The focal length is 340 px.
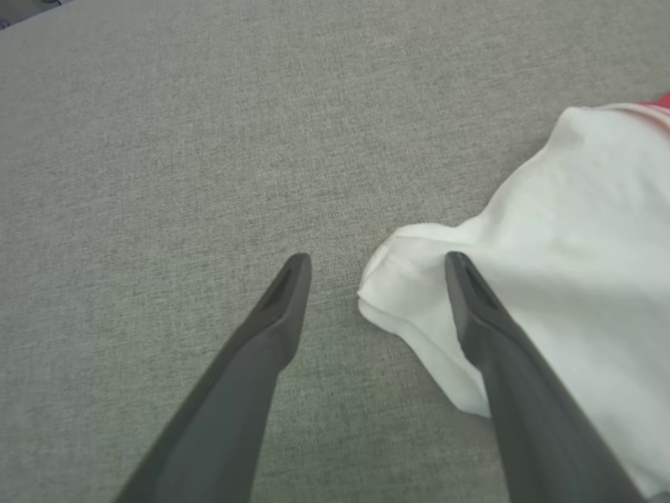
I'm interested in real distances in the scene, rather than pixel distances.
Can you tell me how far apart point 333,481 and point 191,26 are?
23.3 cm

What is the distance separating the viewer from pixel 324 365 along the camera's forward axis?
0.123 meters

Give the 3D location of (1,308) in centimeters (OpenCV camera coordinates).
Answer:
(-14.7, 2.5, 15.7)

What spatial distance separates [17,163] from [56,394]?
0.410 feet

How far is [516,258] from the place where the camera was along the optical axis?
0.109 metres

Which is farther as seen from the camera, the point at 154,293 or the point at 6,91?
the point at 6,91

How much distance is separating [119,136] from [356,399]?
0.544 feet

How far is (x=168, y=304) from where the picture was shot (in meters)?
0.140

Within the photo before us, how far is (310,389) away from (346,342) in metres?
0.020

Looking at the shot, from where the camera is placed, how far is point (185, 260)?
0.473 ft

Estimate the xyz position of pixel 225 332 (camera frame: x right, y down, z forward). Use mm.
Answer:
(-41, 30, 132)

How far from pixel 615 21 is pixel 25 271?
30.1 cm

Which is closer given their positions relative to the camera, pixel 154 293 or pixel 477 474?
pixel 477 474

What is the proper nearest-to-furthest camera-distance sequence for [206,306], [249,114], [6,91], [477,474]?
[477,474], [206,306], [249,114], [6,91]

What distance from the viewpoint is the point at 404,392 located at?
0.379 feet

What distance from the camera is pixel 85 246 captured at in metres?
0.157

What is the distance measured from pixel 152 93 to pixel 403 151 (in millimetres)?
134

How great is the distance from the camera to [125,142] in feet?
0.560

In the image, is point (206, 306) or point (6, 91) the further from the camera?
point (6, 91)

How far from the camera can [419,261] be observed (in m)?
0.116

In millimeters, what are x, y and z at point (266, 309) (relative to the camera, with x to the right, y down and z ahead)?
(-16, 14, 83)

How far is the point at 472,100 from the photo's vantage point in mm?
144

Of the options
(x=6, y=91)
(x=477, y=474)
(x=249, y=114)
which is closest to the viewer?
(x=477, y=474)
